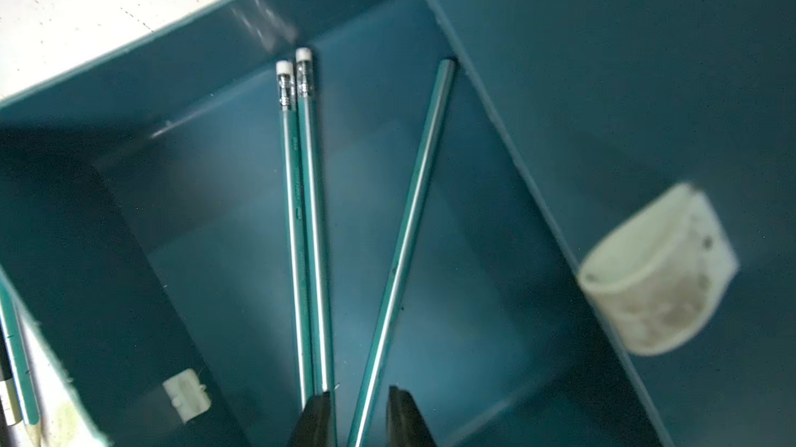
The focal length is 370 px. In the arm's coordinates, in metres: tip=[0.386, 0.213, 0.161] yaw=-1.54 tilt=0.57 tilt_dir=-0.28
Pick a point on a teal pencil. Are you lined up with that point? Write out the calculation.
Teal pencil: at (21, 376)
Spot straight below the gripper: (327, 342)
Error right in the picture ≈ -0.163 m
Error up in the picture ≈ -0.033 m
Picture right, in the arm's axes = (cos(yaw), sin(yaw)) = (cos(-1.54), sin(-1.54)) = (0.031, -1.000)
Picture up, in the arm's axes = (-sin(yaw), cos(yaw)) = (1.000, 0.031)
Move = error right * picture right + error up * picture up = -0.163 * (0.031, -1.000) + (-0.033) * (1.000, 0.031) = (-0.038, 0.162) m
New position = tip + move = (0.386, 0.213) + (-0.038, 0.162) = (0.348, 0.375) m
Length of the move = sqrt((-0.038)^2 + 0.162^2) = 0.166 m
Lined up (within 0.02 m)? 0.166 >= 0.02, so no
